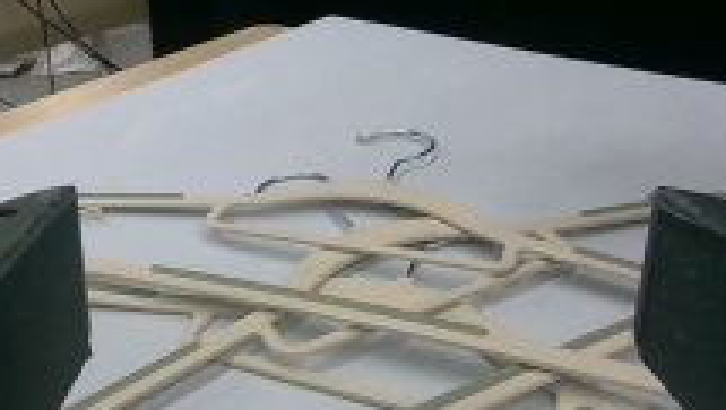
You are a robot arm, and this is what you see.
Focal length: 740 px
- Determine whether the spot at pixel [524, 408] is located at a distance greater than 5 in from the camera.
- yep
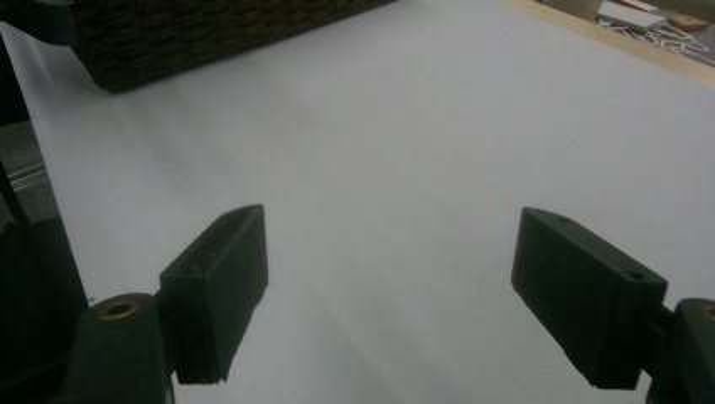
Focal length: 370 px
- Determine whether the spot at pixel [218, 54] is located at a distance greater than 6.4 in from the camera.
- yep
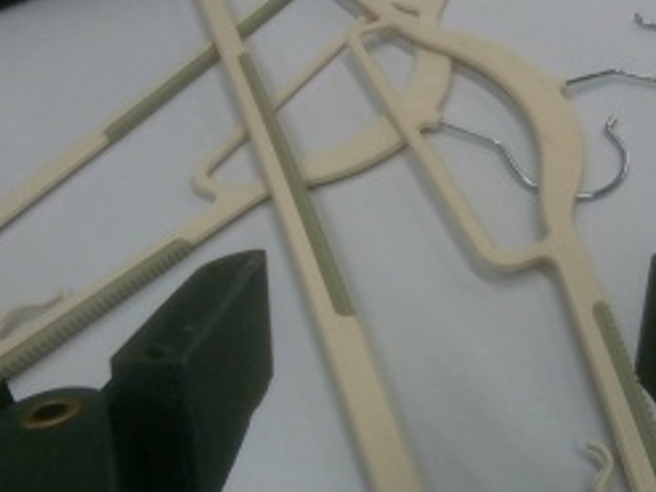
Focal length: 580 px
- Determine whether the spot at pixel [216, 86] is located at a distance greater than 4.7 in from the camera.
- yep
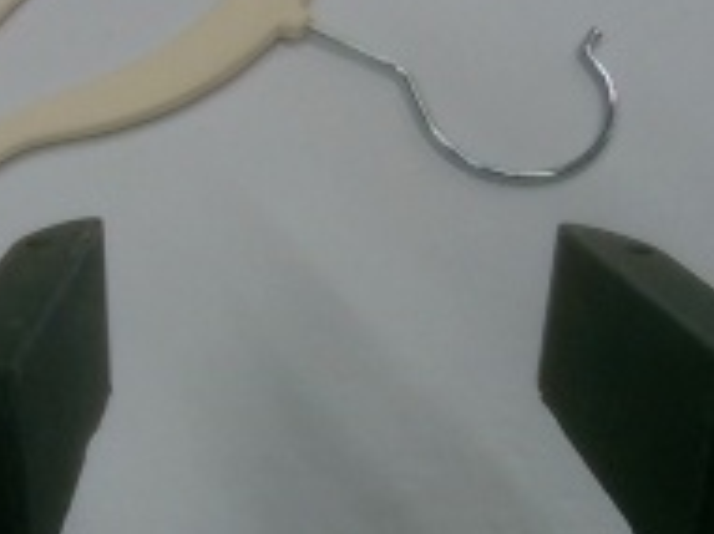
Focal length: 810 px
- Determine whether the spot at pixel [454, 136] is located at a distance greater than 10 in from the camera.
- nope
